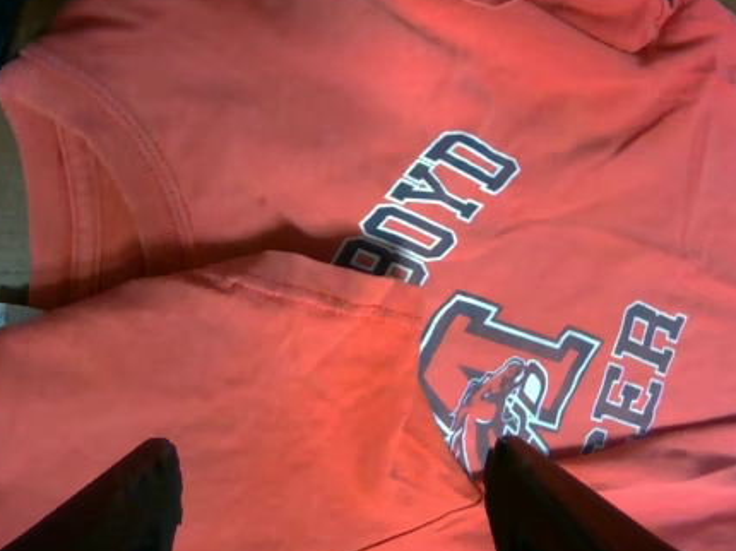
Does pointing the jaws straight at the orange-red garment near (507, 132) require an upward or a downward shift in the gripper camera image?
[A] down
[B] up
[B] up
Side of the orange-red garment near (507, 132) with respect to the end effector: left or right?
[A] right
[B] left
[A] right
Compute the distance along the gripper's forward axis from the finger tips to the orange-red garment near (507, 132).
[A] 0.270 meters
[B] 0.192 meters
[B] 0.192 meters
